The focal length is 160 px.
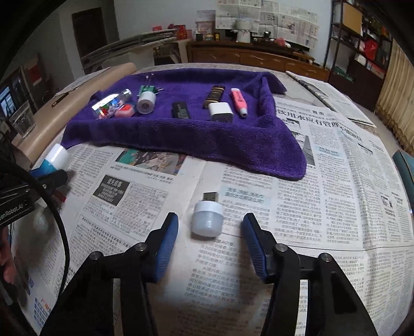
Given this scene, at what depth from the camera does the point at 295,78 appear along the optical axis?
1.166ft

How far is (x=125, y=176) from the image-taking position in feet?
0.52

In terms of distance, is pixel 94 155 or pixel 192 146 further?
pixel 94 155

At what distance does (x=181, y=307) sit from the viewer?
0.09 meters

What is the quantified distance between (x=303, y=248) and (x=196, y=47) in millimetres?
2240

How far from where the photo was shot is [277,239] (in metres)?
0.12

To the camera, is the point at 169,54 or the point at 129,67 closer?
the point at 129,67

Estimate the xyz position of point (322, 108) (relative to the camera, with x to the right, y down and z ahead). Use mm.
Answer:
(225, -136, 240)

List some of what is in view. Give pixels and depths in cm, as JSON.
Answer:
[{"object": "little USB light", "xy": [207, 219], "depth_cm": 10.8}]

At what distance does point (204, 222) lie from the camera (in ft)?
0.35

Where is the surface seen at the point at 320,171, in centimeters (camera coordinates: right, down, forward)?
(12.8, -0.6, 15.4)

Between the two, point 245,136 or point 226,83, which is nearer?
point 245,136

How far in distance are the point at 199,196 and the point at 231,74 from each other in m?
0.26

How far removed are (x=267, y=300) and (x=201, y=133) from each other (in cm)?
15.6

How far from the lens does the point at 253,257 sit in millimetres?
82

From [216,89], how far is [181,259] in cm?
26.0

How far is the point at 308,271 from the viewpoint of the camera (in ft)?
0.20

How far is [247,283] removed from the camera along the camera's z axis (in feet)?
0.32
